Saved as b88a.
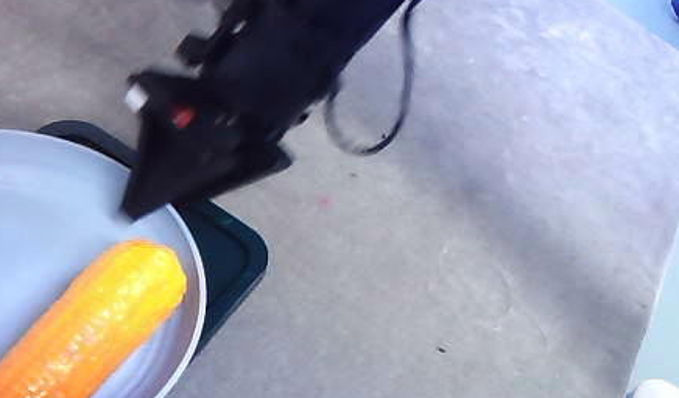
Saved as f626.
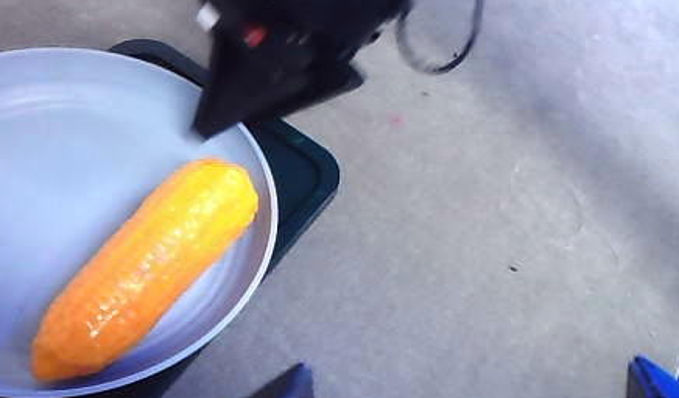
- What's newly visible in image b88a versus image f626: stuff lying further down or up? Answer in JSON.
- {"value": "up"}
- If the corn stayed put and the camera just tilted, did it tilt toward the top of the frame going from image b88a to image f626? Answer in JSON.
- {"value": "no"}
